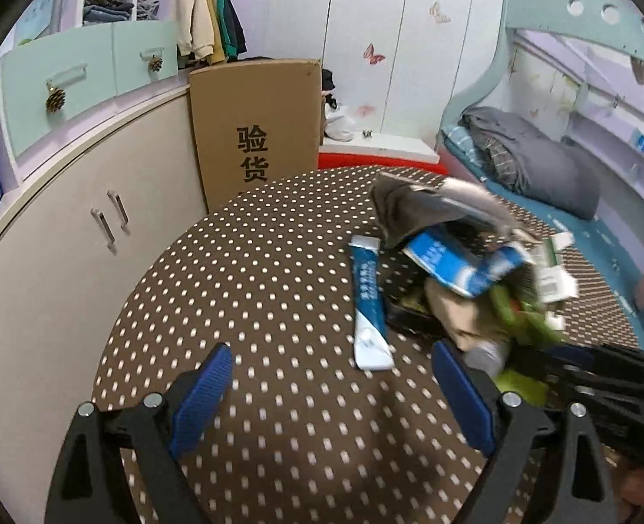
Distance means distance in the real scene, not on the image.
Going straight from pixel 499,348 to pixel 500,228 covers 82 millimeters.
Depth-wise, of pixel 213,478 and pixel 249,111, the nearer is pixel 213,478.
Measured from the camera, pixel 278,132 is 831 millimeters away.
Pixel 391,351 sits 158 millimeters from the camera.
